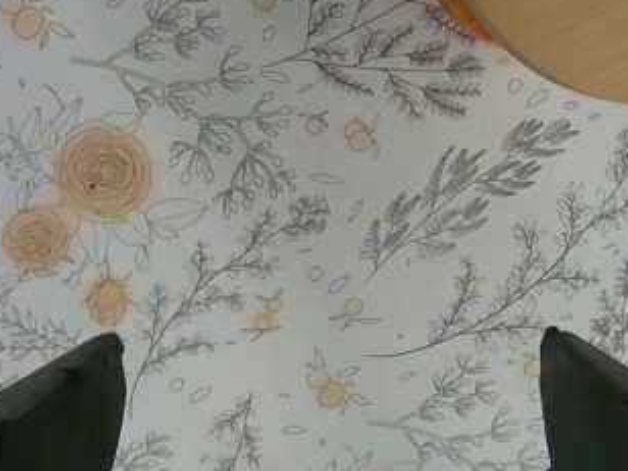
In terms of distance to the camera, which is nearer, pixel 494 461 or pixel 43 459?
pixel 43 459

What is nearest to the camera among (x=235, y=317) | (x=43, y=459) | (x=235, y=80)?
(x=43, y=459)

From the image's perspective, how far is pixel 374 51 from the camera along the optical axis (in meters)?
0.33

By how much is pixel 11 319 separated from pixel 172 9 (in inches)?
5.83

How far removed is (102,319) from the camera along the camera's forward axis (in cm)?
34.9

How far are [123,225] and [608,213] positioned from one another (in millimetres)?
212

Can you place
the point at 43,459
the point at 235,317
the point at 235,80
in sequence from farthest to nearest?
the point at 235,317 → the point at 235,80 → the point at 43,459

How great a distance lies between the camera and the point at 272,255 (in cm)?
34.7

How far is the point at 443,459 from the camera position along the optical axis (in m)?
0.37

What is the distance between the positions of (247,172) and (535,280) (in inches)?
5.38

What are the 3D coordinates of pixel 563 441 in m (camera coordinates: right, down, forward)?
(0.042, 0.034, 0.131)

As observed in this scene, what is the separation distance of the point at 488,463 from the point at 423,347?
0.07m

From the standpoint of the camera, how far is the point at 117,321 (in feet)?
1.15

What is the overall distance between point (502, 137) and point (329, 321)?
110 mm

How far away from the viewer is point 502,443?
14.66 inches

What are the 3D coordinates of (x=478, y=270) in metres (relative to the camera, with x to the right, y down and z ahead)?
(0.073, 0.015, 0.353)

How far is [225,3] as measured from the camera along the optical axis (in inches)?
12.73

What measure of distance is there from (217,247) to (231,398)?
0.229ft

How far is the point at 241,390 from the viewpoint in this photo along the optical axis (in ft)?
1.18

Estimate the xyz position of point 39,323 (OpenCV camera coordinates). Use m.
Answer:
(-0.118, 0.038, 0.348)

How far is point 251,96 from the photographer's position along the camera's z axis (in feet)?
1.09

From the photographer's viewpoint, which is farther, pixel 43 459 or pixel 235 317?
pixel 235 317

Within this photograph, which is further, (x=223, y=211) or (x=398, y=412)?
(x=398, y=412)
